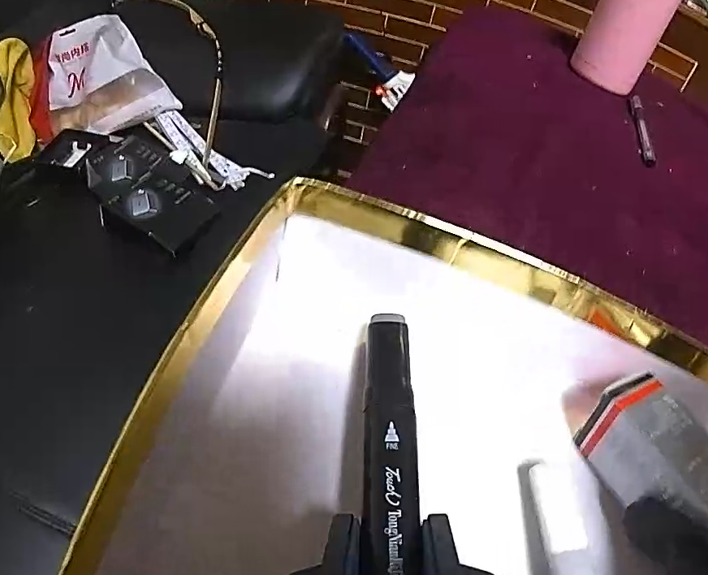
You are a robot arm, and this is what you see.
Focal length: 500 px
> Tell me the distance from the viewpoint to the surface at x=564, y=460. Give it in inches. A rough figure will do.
Roughly 6 in
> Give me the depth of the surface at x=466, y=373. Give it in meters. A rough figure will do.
Roughly 0.16 m
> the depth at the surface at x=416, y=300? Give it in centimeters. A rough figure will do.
Roughly 16 cm
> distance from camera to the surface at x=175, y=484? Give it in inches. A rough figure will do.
Roughly 5 in
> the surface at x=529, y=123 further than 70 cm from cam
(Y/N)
N
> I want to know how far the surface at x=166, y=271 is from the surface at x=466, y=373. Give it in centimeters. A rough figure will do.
Roughly 54 cm
